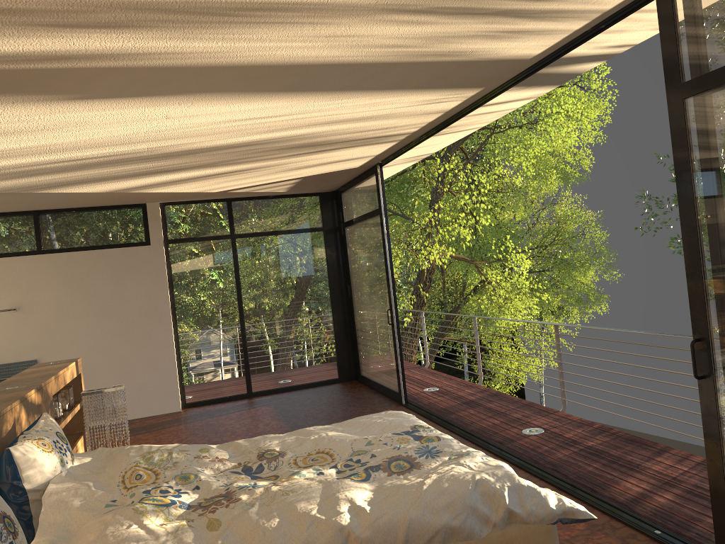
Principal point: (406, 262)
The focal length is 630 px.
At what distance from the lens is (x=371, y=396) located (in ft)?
23.2

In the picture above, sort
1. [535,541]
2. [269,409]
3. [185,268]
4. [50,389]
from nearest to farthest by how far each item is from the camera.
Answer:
[535,541]
[50,389]
[269,409]
[185,268]

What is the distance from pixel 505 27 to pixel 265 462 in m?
2.22

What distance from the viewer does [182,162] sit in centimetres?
375

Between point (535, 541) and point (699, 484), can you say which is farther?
point (699, 484)

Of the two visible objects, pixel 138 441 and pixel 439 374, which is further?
pixel 439 374

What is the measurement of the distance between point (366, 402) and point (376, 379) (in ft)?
1.83

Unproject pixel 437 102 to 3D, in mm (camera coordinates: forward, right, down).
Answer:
(3934, 195, -1007)

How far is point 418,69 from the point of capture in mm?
2992

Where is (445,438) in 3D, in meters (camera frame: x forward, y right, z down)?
(2.99, 0.19, 0.84)

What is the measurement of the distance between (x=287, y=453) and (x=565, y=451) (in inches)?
88.2

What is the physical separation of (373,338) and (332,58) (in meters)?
5.04

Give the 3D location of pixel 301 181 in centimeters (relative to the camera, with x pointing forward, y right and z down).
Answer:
(629, -105, -81)

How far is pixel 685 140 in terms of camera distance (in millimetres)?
2564

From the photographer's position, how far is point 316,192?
7.98m

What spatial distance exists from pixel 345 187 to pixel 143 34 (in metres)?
5.90

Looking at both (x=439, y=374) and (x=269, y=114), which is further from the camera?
(x=439, y=374)

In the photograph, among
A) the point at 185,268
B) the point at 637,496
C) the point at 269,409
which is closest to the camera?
the point at 637,496

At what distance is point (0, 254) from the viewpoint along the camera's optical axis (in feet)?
22.6

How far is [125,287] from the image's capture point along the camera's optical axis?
7231 mm

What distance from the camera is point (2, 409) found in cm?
284

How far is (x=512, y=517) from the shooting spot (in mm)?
2243

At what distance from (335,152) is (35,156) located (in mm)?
2464
